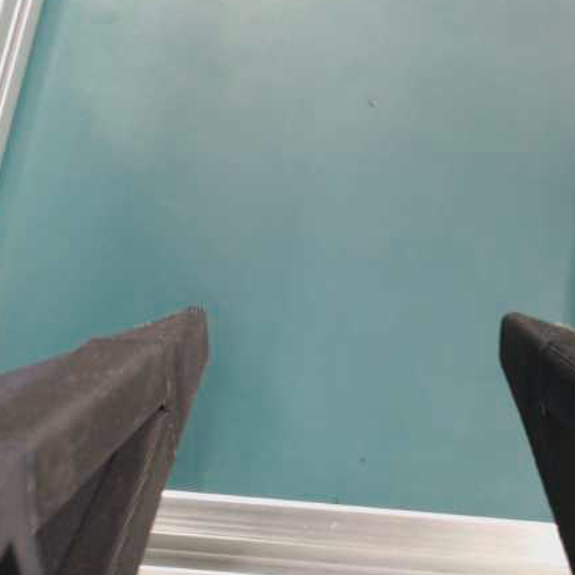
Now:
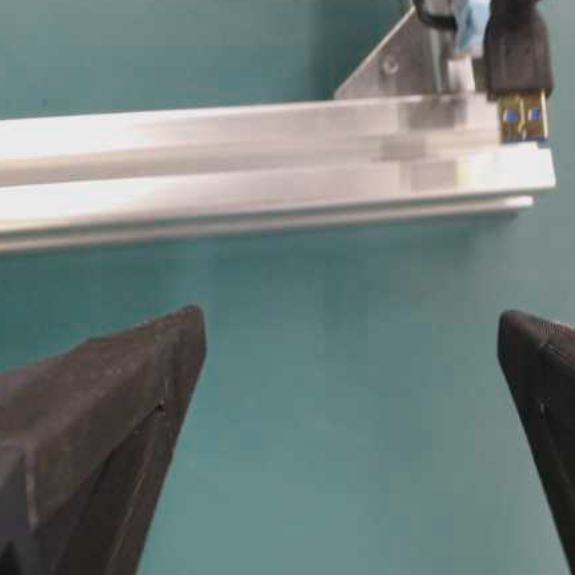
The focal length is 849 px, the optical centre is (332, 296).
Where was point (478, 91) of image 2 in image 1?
out of view
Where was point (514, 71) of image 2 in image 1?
out of view
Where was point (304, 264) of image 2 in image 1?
out of view
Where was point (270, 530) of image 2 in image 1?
out of view
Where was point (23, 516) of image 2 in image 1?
on the gripper
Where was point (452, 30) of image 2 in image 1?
out of view
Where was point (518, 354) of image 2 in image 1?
on the gripper
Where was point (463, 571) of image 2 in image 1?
out of view
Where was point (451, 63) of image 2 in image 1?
out of view
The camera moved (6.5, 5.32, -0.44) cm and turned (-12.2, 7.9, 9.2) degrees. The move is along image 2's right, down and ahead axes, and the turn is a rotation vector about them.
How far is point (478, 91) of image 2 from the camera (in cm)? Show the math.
In image 1: out of view, so can't triangulate
Depth by eye ≈ 24.7 cm
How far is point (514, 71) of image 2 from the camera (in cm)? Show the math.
In image 1: out of view, so can't triangulate
Depth by eye ≈ 21.5 cm
